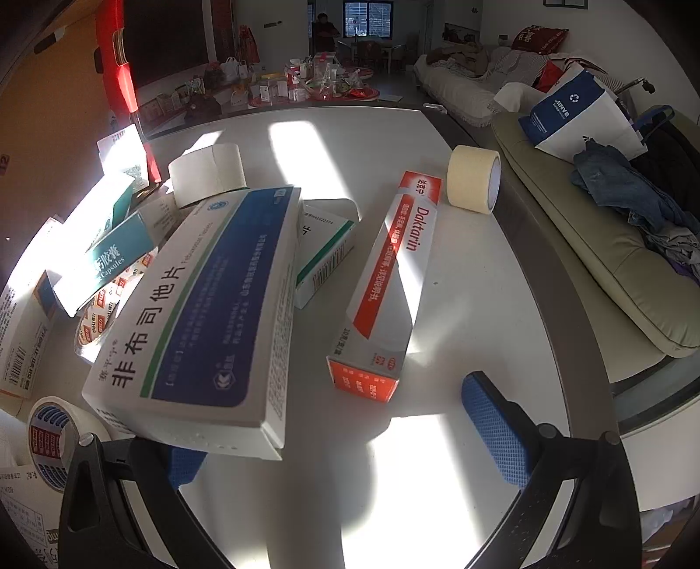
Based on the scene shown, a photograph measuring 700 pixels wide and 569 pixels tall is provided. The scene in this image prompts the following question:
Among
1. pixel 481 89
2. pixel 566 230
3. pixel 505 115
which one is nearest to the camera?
pixel 566 230

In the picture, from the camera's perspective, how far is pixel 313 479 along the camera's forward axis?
0.283 ft

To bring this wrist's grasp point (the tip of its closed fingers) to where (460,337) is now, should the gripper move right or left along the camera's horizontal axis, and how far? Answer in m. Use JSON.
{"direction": "right", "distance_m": 0.054}

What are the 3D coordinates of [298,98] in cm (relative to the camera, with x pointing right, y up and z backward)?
(-23.4, 93.4, -102.8)

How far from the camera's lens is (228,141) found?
0.285 metres

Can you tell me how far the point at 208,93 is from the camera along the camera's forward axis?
2.062 m

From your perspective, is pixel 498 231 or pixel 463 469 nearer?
pixel 463 469

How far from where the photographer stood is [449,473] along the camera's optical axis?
0.085 meters

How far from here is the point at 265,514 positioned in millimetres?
76

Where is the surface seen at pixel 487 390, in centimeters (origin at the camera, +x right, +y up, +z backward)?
(4.8, -3.3, -8.0)

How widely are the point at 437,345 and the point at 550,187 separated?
578 mm

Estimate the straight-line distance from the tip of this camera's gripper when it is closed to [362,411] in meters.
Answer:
0.029

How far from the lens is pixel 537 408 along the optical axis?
97mm

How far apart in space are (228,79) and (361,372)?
147.78 inches

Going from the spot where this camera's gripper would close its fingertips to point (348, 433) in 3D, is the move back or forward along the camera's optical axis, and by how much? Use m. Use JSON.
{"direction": "back", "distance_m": 0.031}

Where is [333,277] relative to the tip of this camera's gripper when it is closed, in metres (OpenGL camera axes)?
(-0.009, 0.045, -0.017)

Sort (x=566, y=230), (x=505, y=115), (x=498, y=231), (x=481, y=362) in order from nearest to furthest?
1. (x=481, y=362)
2. (x=498, y=231)
3. (x=566, y=230)
4. (x=505, y=115)

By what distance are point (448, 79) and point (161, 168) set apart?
218.5cm

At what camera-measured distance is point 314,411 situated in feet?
0.340

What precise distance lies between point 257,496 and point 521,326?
152 millimetres

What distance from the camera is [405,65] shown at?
361.2 cm

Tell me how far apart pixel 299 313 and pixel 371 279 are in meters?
0.057

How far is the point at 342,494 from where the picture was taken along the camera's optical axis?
8.2cm

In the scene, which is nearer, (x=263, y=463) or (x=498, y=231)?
(x=263, y=463)

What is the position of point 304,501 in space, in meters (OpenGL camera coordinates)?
(-0.017, -0.080, -0.080)

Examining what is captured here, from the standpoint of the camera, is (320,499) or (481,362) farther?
(481,362)

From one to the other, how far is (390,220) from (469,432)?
3.75 inches
